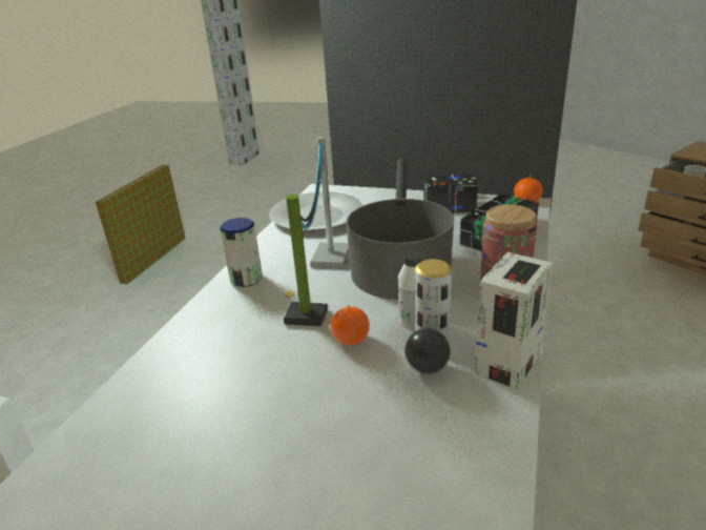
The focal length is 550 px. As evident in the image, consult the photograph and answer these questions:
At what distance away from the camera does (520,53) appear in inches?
55.35

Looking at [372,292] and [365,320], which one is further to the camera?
[372,292]

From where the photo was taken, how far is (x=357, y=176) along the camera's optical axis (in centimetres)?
171.2

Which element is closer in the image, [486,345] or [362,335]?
[486,345]

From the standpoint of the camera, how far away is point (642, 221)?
2.372 meters

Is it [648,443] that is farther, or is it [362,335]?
[648,443]

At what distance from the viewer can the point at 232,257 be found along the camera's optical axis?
1032 mm

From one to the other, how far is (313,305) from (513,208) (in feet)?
1.267

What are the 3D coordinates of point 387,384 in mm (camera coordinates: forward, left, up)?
(801, -50, -174)

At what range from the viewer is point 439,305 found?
82.8 centimetres

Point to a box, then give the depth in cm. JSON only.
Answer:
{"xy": [512, 318], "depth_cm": 73.0}

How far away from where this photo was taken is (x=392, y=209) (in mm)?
1120

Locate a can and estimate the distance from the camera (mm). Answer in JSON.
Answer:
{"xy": [242, 251], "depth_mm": 1026}

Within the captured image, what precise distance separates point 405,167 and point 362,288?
1.082 feet

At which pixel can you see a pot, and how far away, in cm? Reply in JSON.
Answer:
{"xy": [395, 226], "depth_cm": 113.7}

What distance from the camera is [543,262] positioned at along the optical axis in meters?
0.768

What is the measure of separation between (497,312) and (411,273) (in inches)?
6.77

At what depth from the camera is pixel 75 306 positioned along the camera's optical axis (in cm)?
250.8

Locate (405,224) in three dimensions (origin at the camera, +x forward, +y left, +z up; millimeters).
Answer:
(1133, -107, 83)

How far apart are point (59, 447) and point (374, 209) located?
681 millimetres
